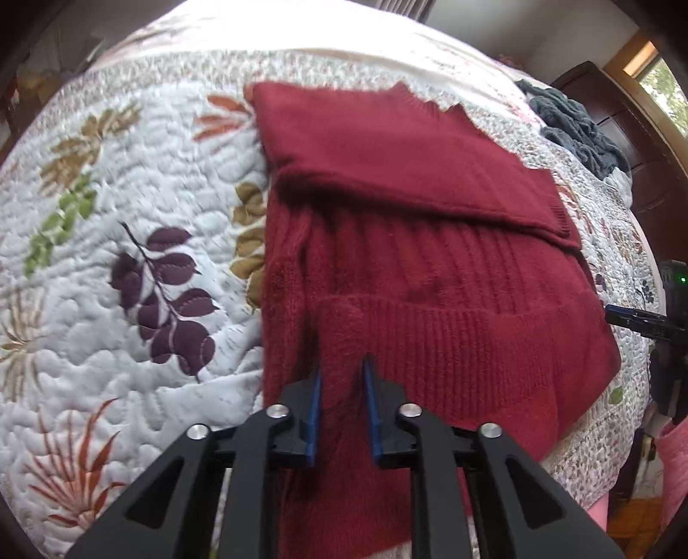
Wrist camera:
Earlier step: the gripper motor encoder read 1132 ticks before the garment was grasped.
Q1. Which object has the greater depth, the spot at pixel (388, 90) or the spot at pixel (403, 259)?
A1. From the camera's viewpoint, the farther of the spot at pixel (388, 90) and the spot at pixel (403, 259) is the spot at pixel (388, 90).

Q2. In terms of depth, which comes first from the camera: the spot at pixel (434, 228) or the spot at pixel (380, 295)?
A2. Depth-wise, of the spot at pixel (434, 228) and the spot at pixel (380, 295), the nearer is the spot at pixel (380, 295).

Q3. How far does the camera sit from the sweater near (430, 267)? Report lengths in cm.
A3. From the lens, the sweater near (430, 267) is about 17.4 cm away.

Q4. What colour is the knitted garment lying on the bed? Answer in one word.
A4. Red

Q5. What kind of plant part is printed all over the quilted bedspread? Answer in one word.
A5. Leaves

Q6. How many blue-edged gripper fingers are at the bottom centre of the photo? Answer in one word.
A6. Two

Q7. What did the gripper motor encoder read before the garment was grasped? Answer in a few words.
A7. 1132 ticks

